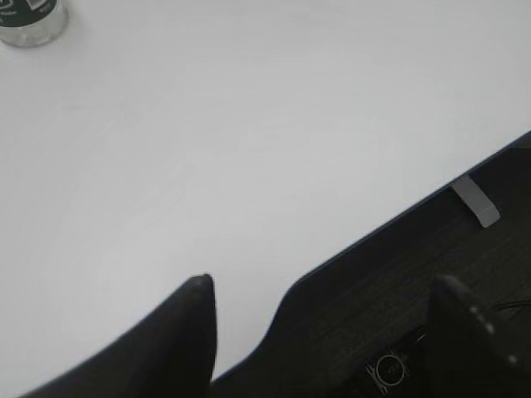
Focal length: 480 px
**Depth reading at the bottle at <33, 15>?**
0.374 metres.

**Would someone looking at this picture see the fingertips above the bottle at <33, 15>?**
No.

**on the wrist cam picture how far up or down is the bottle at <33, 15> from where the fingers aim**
Up 0.060 metres.

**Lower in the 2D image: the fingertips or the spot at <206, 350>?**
The spot at <206, 350>.

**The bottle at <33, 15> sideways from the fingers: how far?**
Left 0.220 metres.

